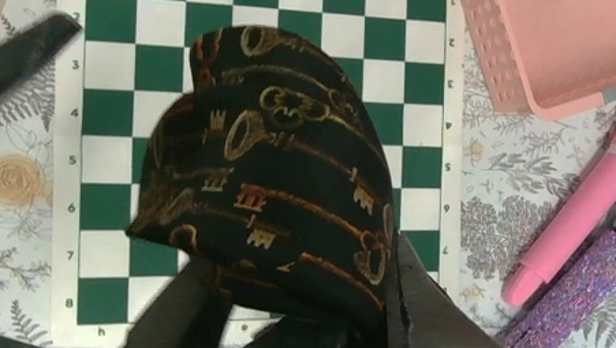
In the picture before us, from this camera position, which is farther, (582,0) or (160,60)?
(582,0)

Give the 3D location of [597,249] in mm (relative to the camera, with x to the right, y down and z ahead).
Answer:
(263, 68, 508)

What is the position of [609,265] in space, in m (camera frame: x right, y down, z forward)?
(0.269, 0.082, 0.498)

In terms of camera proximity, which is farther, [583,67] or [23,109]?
[583,67]

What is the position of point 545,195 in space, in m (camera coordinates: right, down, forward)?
(0.223, 0.021, 0.532)

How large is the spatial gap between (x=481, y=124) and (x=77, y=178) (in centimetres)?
34.2

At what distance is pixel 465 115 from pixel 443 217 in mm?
95

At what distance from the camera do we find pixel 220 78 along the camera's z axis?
0.119 metres

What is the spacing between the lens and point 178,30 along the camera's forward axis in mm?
492

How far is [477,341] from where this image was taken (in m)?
0.078

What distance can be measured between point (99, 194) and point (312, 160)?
416 millimetres

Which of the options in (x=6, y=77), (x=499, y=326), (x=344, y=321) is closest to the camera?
(x=344, y=321)

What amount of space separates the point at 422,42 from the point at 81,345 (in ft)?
1.232

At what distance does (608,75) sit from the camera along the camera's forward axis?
52.9 centimetres

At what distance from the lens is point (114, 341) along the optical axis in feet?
1.600

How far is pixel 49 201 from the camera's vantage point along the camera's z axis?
483 millimetres

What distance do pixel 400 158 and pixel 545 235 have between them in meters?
0.150

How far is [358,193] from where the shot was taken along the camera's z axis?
0.345 feet

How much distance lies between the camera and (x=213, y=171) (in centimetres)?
10.5

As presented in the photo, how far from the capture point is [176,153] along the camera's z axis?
11.6 centimetres

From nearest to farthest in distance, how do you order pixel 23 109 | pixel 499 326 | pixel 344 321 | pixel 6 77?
1. pixel 344 321
2. pixel 6 77
3. pixel 23 109
4. pixel 499 326

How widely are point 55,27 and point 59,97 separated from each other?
371 millimetres
